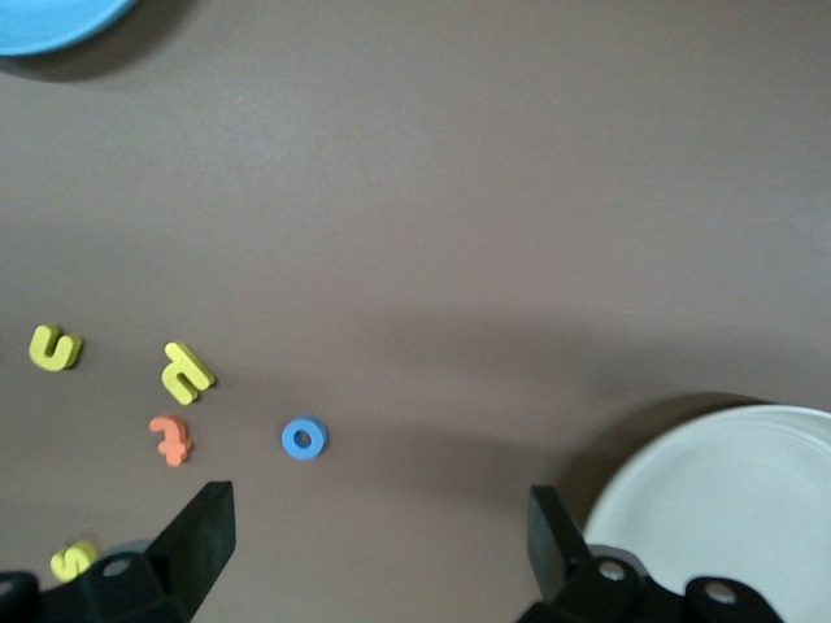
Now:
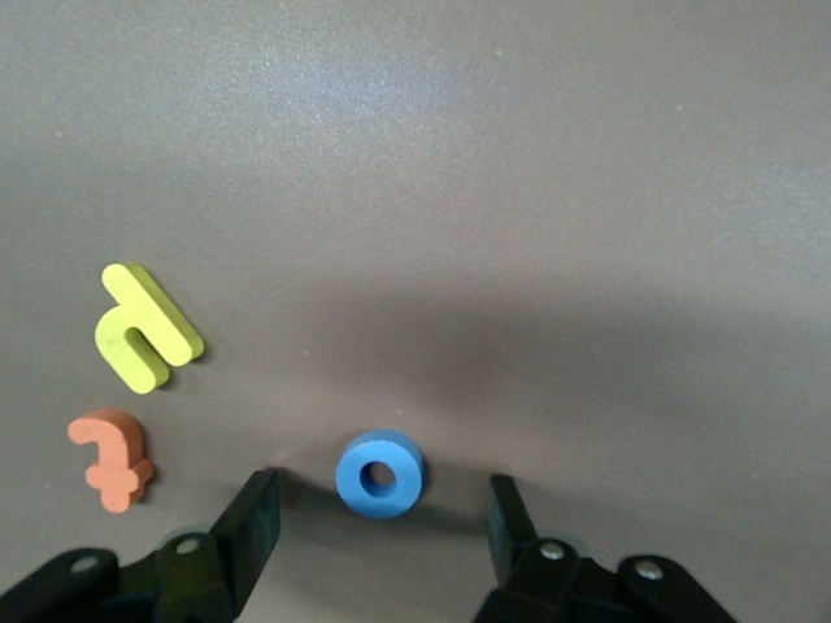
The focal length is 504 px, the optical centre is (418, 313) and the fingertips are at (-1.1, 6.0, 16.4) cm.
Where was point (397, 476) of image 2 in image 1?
[311, 437]
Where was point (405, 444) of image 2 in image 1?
[314, 421]
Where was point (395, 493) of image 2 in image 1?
[311, 445]
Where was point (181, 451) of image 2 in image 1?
[205, 433]
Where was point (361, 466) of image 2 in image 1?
[293, 434]
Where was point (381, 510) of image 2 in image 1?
[305, 455]
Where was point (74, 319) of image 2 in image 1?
[150, 370]
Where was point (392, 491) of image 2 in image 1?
[309, 445]
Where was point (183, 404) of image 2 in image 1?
[205, 409]
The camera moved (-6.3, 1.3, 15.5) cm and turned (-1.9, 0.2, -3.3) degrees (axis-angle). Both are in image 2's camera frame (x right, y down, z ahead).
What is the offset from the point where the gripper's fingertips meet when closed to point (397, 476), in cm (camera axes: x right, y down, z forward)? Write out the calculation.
In image 1: (311, 437)
Lens distortion: small
With the camera's turn undone = (311, 437) rotated by (1.9, -0.2, 3.3) degrees = (304, 413)
Parallax in x = 304 − 397 = -93 px
Pixels from centre = 304 − 418 = -114 px
Depth = (focal length × move right − pixels from centre × move ahead) ÷ parallax = (504 × (-6.3) − (-114) × 15.5) ÷ (-93) = (-3175.2 − (-1767)) ÷ (-93) = -1408.2 ÷ (-93) = 15.1 cm
Right of the camera = (x − centre x) × depth ÷ focal length = (397 − 418) × 15.1 ÷ 504 = -0.6 cm
Down from the camera = (y − centre y) × depth ÷ focal length = (476 − 313) × 15.1 ÷ 504 = 4.9 cm
Offset = (right, down, depth) − fingertips = (-0.6, 4.9, 15.1) − (-1.1, 6.0, 16.4) = (0.5, -1.1, -1.3) cm
If I closed now, would that point be between the fingertips? maybe
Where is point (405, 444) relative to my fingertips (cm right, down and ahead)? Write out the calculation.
In image 1: (314, 421)
Lens distortion: small
With the camera's turn undone = (314, 421) rotated by (1.9, -0.2, 3.3) degrees = (307, 398)
Parallax in x = 307 − 405 = -98 px
Pixels from centre = 307 − 418 = -111 px
Depth = (focal length × move right − pixels from centre × move ahead) ÷ parallax = (504 × (-6.3) − (-111) × 15.5) ÷ (-98) = (-3175.2 − (-1720.5)) ÷ (-98) = -1454.7 ÷ (-98) = 14.8 cm
Right of the camera = (x − centre x) × depth ÷ focal length = (405 − 418) × 14.8 ÷ 504 = -0.4 cm
Down from the camera = (y − centre y) × depth ÷ focal length = (444 − 313) × 14.8 ÷ 504 = 3.8 cm
Offset = (right, down, depth) − fingertips = (-0.4, 3.8, 14.8) − (-1.1, 6.0, 16.4) = (0.7, -2.2, -1.6) cm
If I closed now, would that point be between the fingertips? no
